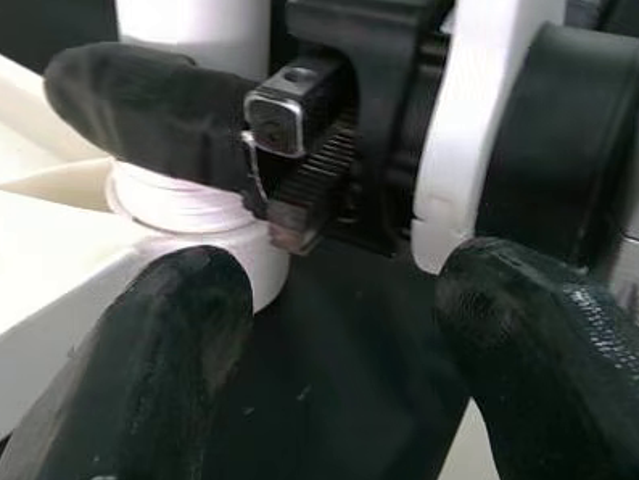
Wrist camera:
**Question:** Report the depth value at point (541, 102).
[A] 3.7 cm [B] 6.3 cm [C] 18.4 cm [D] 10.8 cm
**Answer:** D

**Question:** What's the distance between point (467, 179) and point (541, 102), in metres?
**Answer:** 0.017 m

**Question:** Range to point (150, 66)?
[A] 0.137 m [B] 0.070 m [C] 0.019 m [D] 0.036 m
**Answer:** A

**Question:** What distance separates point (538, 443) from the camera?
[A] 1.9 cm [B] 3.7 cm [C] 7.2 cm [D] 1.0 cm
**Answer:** C

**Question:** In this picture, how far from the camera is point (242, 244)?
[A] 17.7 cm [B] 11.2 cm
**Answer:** A

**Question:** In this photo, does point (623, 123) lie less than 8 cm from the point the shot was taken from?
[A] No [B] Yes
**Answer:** A

